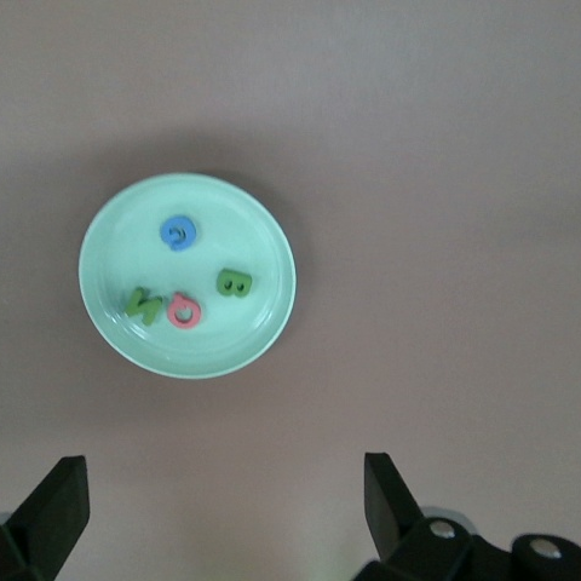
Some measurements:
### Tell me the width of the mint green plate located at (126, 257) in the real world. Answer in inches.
7.7

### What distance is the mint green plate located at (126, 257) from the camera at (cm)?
44.1

